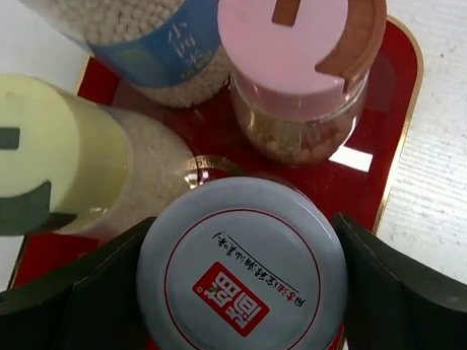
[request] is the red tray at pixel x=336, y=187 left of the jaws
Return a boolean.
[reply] False
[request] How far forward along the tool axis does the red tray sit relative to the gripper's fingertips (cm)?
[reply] ~4.8cm
